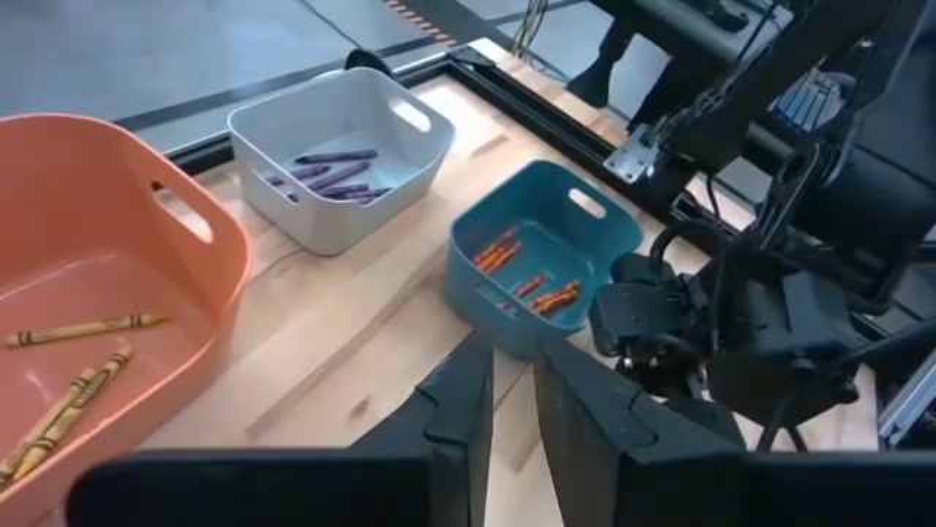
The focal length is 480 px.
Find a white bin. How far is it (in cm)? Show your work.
Location: (340, 116)
Opposite edges: (244, 198), (448, 121)
Apparent size = √((448 − 244)² + (198 − 121)²) = 218 px
True size ≈ 22.0 cm
Depth = focal length × true size / apparent size = 480 × 22.0 / 218 = 48.4 cm
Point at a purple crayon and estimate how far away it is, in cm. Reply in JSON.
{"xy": [361, 154], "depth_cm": 53.9}
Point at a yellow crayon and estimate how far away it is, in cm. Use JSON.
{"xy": [135, 321], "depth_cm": 34.3}
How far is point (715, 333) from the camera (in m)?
0.295
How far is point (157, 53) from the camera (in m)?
1.847
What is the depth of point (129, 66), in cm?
175.0
